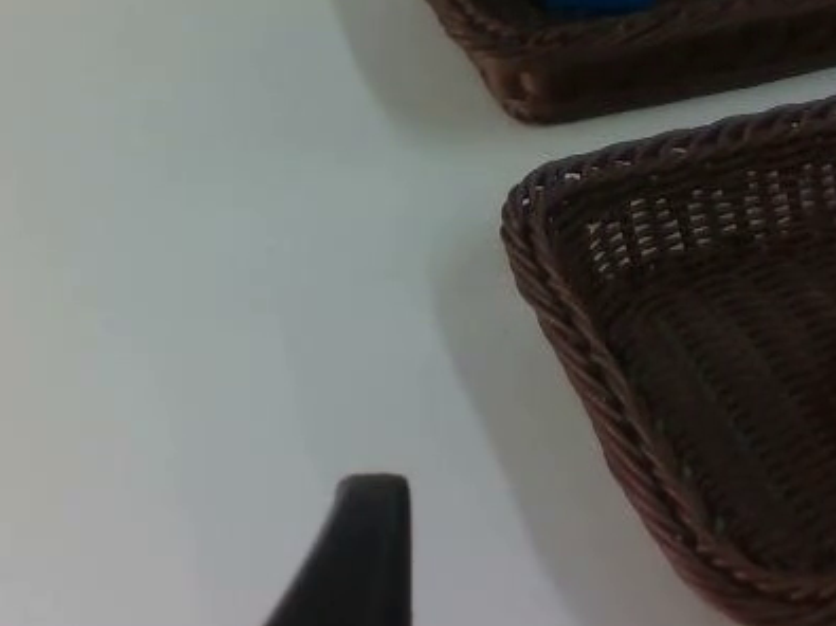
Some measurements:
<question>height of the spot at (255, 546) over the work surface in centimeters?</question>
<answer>About 0.0 centimeters</answer>
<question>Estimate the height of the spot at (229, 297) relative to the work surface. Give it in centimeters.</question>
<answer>About 0.0 centimeters</answer>
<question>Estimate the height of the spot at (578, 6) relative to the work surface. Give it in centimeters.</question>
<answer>About 2.2 centimeters</answer>
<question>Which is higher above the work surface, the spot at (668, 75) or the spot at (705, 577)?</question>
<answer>The spot at (705, 577)</answer>
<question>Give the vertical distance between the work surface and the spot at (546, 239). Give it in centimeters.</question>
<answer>About 6.2 centimeters</answer>
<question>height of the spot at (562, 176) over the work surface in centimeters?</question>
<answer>About 5.9 centimeters</answer>
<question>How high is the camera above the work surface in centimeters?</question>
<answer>About 40.1 centimeters</answer>
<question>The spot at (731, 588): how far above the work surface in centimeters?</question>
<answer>About 5.8 centimeters</answer>
